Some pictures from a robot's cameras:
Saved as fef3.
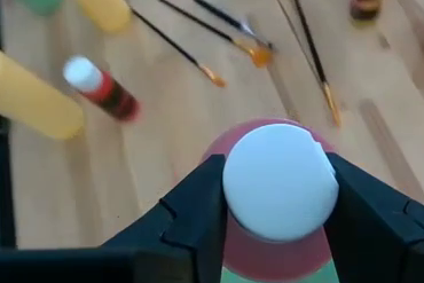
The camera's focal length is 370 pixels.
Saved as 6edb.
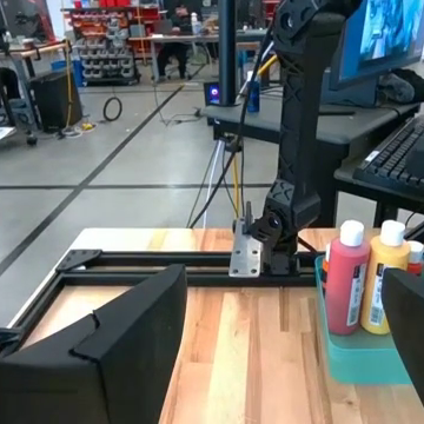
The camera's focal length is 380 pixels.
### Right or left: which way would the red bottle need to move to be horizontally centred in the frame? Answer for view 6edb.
left

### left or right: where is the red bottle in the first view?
left

